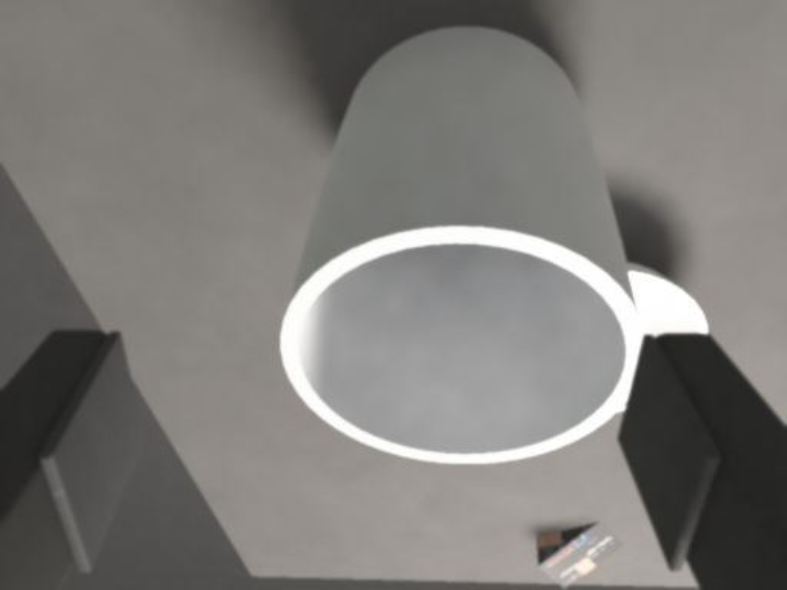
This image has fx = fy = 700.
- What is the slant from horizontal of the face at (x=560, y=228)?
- 90 degrees
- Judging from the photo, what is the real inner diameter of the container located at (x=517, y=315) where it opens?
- 4.0 inches
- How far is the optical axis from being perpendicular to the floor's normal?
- 45 degrees
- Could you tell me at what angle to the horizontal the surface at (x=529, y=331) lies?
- 89 degrees
